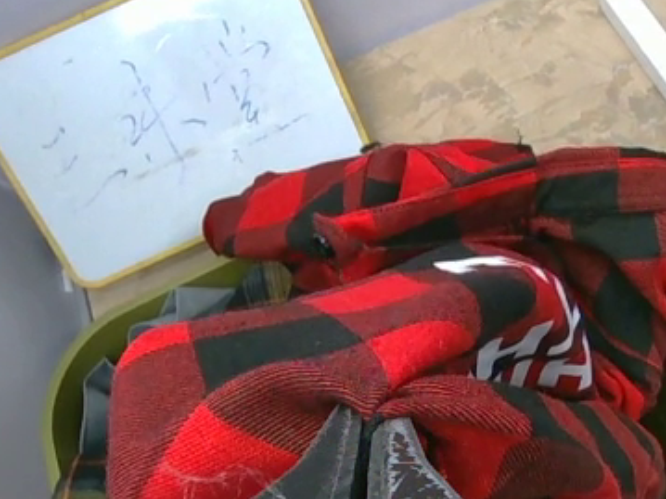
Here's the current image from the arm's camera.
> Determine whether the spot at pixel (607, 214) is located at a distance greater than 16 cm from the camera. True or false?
True.
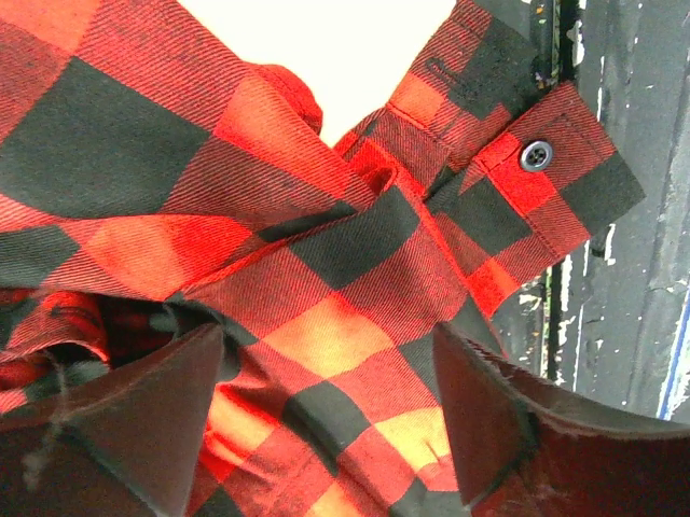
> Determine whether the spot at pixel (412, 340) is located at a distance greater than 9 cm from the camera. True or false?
True.
